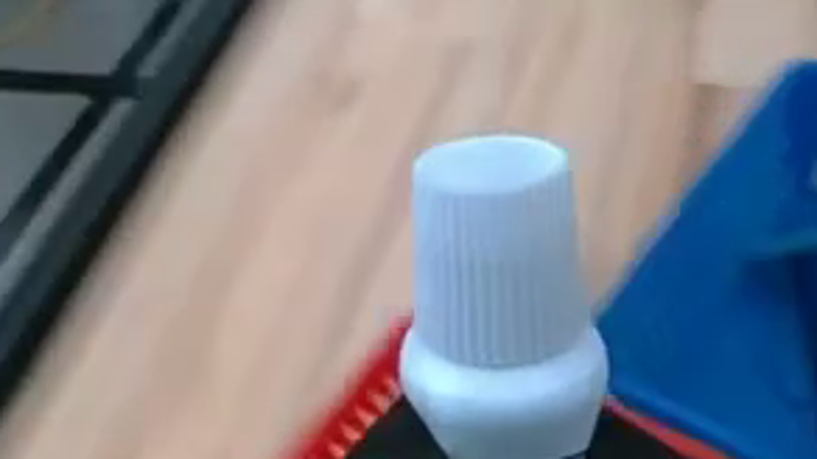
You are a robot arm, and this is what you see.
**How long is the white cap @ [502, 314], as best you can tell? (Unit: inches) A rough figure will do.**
about 1 in

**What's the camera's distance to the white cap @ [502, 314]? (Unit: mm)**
about 82 mm

